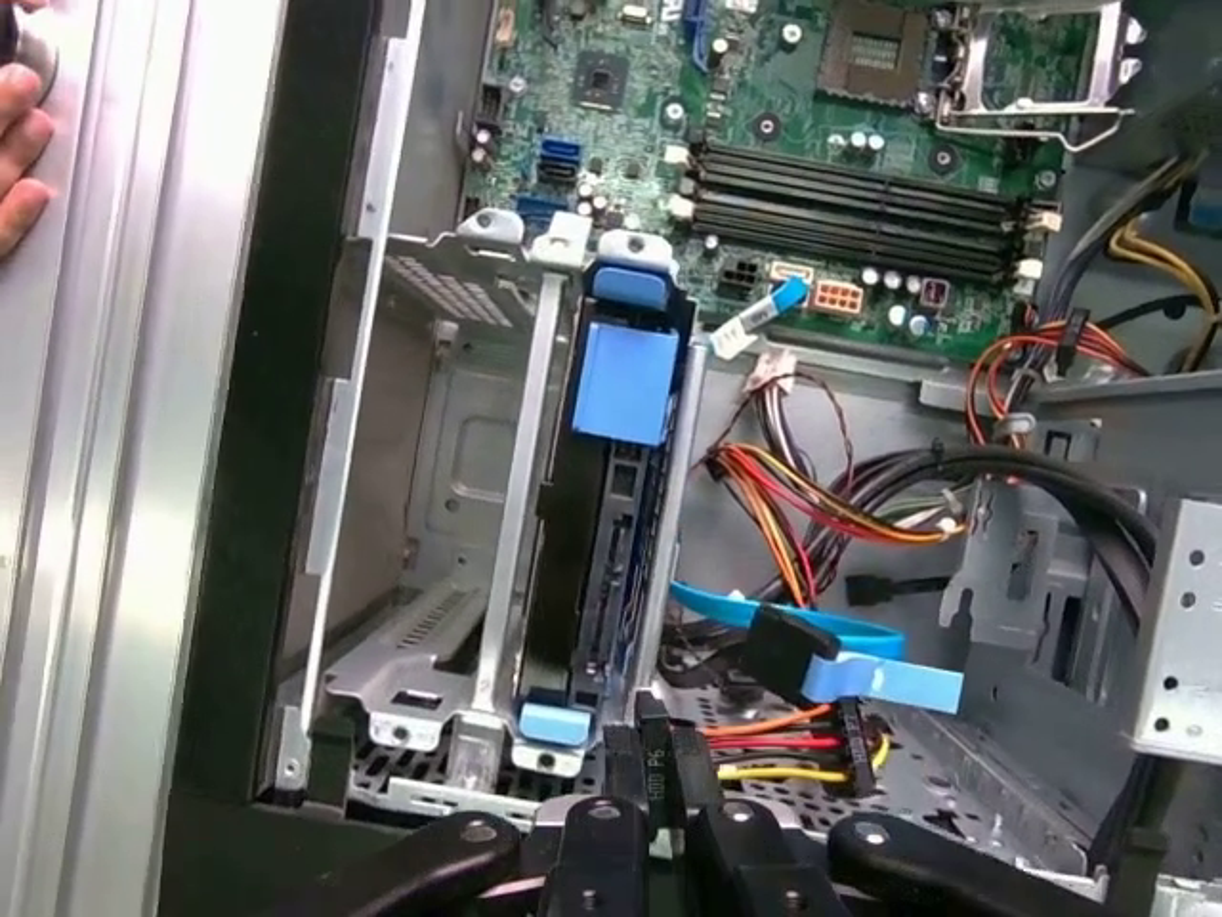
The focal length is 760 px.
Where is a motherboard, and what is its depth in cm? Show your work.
Pixel: (757, 132)
Endpoints: (475, 123), (1056, 196)
Span in pixels = √((1056 - 475)² + (196 - 123)²) = 586 px
True span ≈ 24.2 cm
Depth = focal length · true span / span in pixels = 760 · 24.2 / 586 = 31.4 cm
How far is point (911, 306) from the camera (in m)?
0.314
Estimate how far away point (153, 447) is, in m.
0.339
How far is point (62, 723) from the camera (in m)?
0.344
